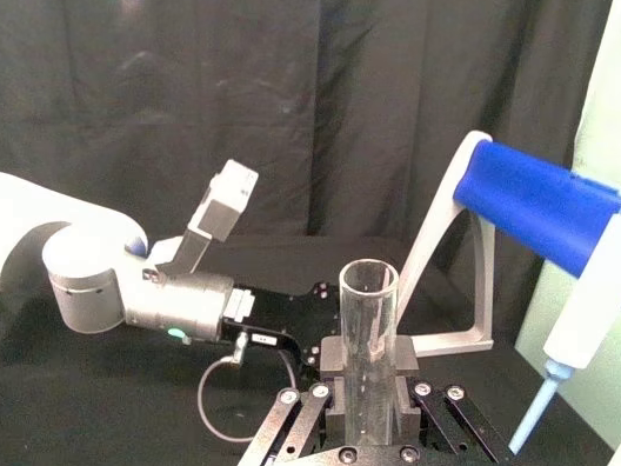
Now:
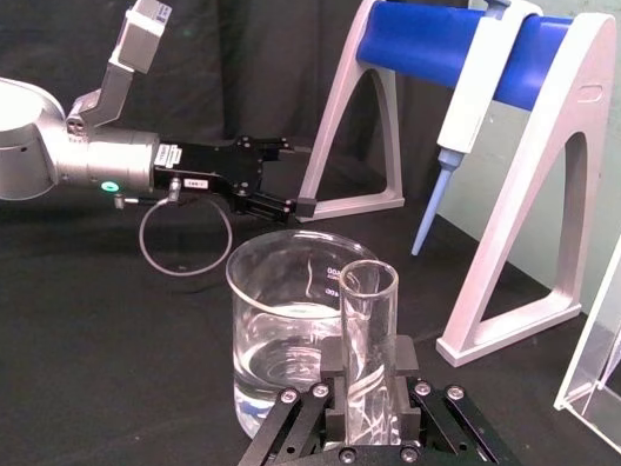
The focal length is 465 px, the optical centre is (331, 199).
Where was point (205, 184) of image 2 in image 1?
[273, 340]
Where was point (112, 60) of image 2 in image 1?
[191, 226]
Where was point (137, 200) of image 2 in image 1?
[203, 340]
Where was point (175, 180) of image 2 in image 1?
[243, 335]
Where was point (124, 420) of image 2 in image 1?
out of view
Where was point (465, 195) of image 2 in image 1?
hidden
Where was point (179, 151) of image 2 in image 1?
[252, 298]
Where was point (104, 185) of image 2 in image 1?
[170, 331]
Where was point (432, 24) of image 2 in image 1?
[547, 187]
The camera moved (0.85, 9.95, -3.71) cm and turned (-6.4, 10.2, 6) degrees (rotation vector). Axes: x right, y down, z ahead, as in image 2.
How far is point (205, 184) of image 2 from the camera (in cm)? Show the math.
Same point in image 1: (273, 340)
Lens distortion: small
Corrected for the turn = (273, 340) rotated by (6.4, -10.2, -6) degrees = (202, 298)
Disparity in y = 298 - 184 = 114 px
Pixels from centre = 298 - 199 = 99 px
Depth = (focal length · move down - pixels from centre · move ahead) / disparity = (465 · 9.95 - 99 · (-3.71)) / 114 = (4626.75 - (-367.29)) / 114 = 4994.04 / 114 = 43.8 cm
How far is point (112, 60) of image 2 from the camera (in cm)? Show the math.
Same point in image 1: (191, 226)
Lens distortion: small
Corrected for the turn = (191, 226) rotated by (6.4, -10.2, -6) degrees = (96, 194)
Disparity in y = 194 - 60 = 134 px
Pixels from centre = 194 - 199 = -5 px
Depth = (focal length · move down - pixels from centre · move ahead) / disparity = (465 · 9.95 - (-5) · (-3.71)) / 134 = (4626.75 - 18.55) / 134 = 4608.2 / 134 = 34.4 cm
